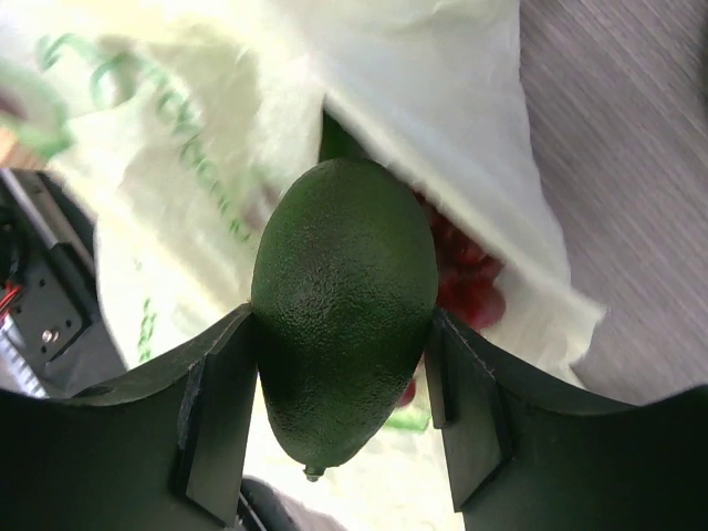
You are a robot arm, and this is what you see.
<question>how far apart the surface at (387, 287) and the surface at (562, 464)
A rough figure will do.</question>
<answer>7 cm.</answer>
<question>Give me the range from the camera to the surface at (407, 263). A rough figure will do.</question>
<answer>12 cm.</answer>
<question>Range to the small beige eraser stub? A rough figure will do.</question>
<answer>This photo doesn't show any small beige eraser stub.</answer>
